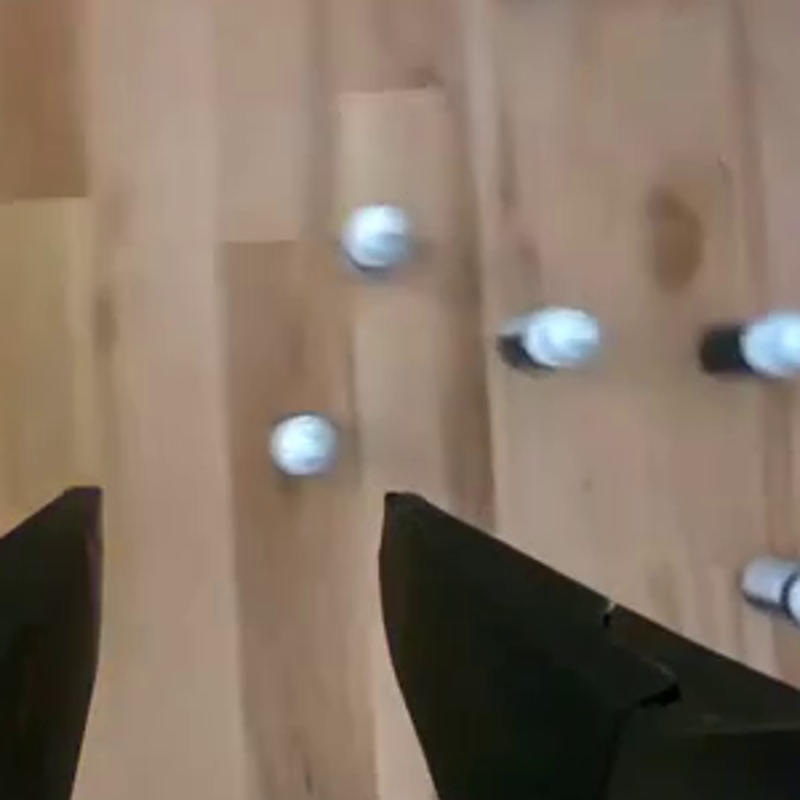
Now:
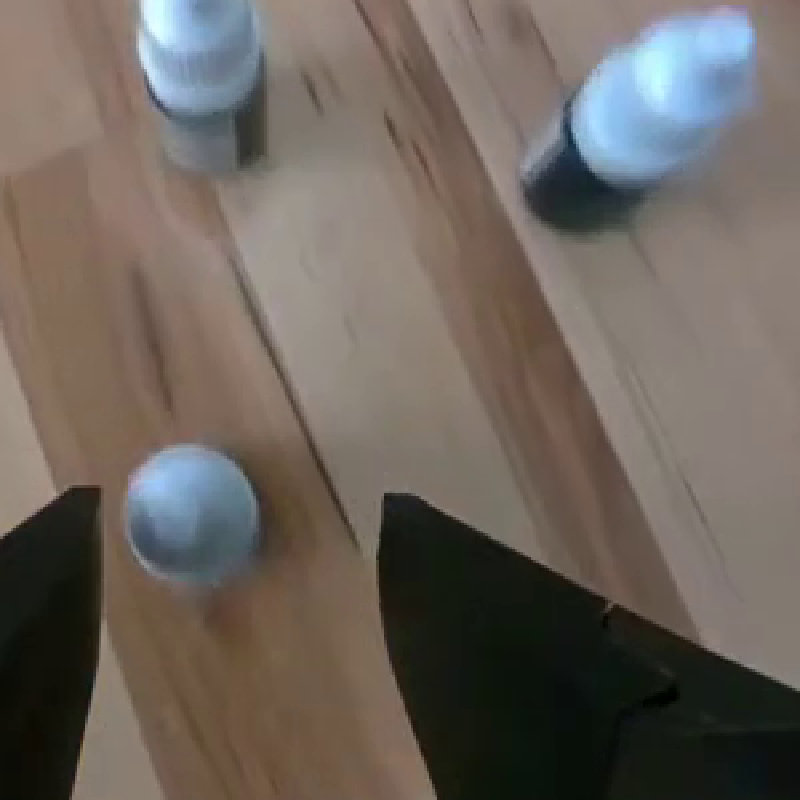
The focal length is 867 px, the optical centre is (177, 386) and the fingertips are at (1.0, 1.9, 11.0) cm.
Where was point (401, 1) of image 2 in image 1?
[477, 225]
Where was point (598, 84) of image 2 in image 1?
[540, 319]
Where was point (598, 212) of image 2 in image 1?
[525, 366]
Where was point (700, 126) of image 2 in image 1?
[574, 357]
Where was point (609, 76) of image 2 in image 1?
[545, 318]
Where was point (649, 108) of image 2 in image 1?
[553, 343]
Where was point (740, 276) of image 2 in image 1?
[579, 415]
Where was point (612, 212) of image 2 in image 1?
[531, 367]
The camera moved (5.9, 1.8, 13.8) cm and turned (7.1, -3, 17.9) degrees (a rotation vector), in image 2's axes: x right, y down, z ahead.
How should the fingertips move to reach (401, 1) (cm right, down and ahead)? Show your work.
Match in image 1: (477, 225)
Lens distortion: small
Corrected for the turn = (477, 225) rotated by (-7.1, 3, -17.9) degrees = (473, 240)
Shift in y = 240 − 1 = 239 px
Pixels from centre = 240 − 386 = -146 px
Depth = (focal length × move down − pixels from centre × move ahead) ÷ shift = (867 × 1.8 − (-146) × 13.8) ÷ 239 = (1560.6 − (-2014.8)) ÷ 239 = 3575.4 ÷ 239 = 15.0 cm
Right of the camera = (x − centre x) × depth ÷ focal length = (401 − 177) × 15.0 ÷ 867 = 3.9 cm
Down from the camera = (y − centre y) × depth ÷ focal length = (1 − 386) × 15.0 ÷ 867 = -6.7 cm
Offset = (right, down, depth) − fingertips = (3.9, -6.7, 15.0) − (1.0, 1.9, 11.0) = (2.9, -8.6, 4.0) cm
Between the fingers? no
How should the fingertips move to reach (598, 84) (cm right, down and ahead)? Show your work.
Match in image 1: (540, 319)
Lens distortion: small
Corrected for the turn = (540, 319) rotated by (-7.1, 3, -17.9) degrees = (568, 308)
Shift in y = 308 − 84 = 224 px
Pixels from centre = 308 − 386 = -78 px
Depth = (focal length × move down − pixels from centre × move ahead) ÷ shift = (867 × 1.8 − (-78) × 13.8) ÷ 224 = (1560.6 − (-1076.4)) ÷ 224 = 2637 ÷ 224 = 11.8 cm
Right of the camera = (x − centre x) × depth ÷ focal length = (598 − 177) × 11.8 ÷ 867 = 5.7 cm
Down from the camera = (y − centre y) × depth ÷ focal length = (84 − 386) × 11.8 ÷ 867 = -4.1 cm
Offset = (right, down, depth) − fingertips = (5.7, -4.1, 11.8) − (1.0, 1.9, 11.0) = (4.7, -6.0, 0.8) cm
Between the fingers? no
